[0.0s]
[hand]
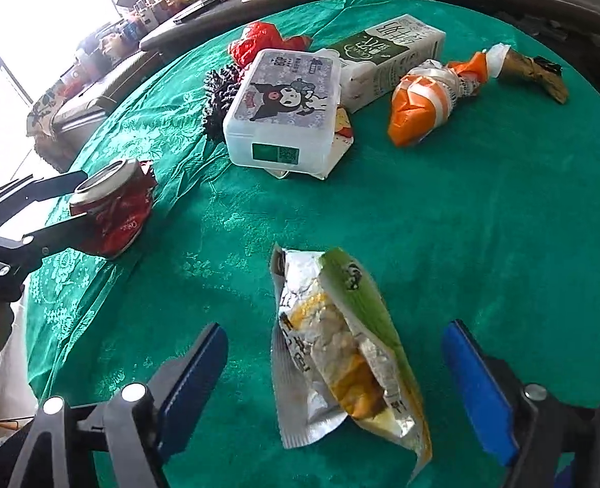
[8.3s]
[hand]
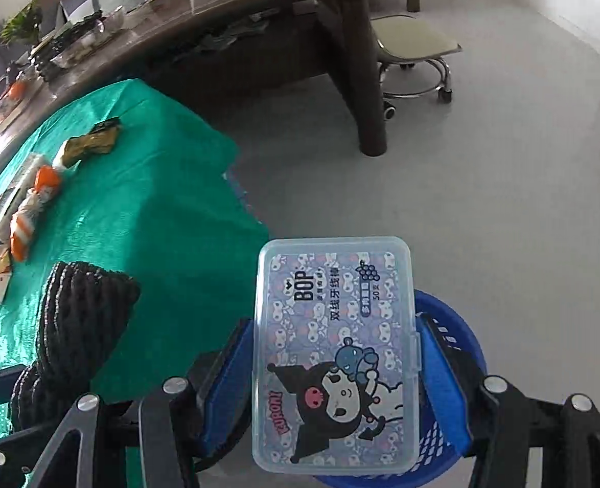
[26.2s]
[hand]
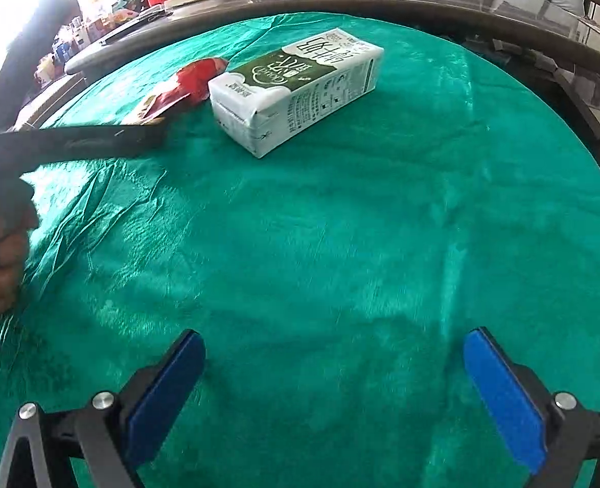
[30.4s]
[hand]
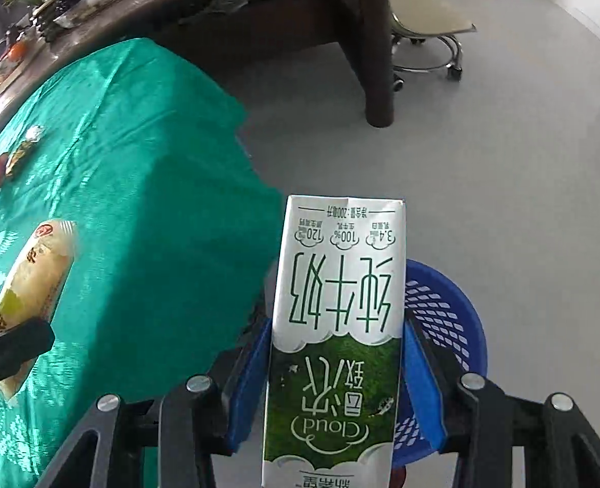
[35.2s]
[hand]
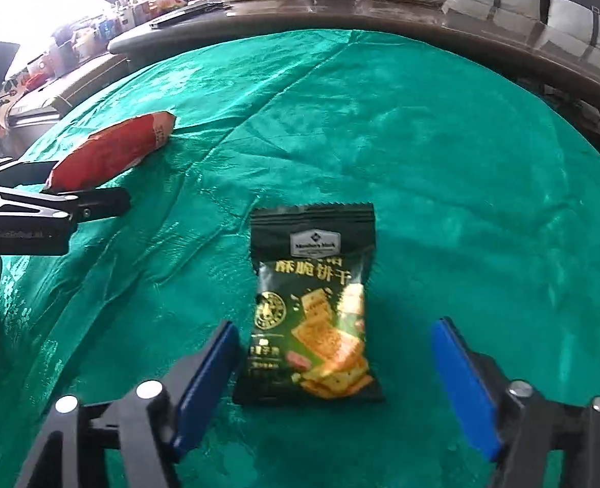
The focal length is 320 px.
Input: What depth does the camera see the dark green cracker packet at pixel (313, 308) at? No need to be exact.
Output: about 4 in
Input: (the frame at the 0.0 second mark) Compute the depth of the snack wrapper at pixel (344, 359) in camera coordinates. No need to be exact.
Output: about 4 in
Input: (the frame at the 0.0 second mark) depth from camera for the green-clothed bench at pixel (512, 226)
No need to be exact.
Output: about 6 in
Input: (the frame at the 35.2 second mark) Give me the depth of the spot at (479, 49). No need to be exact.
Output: about 13 in
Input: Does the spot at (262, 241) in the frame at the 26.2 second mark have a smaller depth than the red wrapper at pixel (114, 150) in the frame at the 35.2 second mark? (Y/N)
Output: Y
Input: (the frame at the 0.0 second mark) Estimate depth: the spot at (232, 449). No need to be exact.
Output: about 5 in
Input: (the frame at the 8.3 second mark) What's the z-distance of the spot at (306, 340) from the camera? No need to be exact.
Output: about 4 in
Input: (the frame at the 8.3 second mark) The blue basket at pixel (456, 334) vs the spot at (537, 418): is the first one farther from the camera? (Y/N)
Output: Y
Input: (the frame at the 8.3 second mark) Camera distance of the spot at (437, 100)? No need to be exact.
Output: about 34 in
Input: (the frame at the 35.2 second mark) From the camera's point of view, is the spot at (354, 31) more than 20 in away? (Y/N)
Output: N
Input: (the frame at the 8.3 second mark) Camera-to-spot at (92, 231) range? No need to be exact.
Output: about 9 in
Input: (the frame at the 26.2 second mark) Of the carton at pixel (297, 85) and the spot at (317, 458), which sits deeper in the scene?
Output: the carton at pixel (297, 85)
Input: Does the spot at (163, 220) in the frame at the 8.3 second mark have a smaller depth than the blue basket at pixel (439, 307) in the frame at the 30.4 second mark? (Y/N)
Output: Y
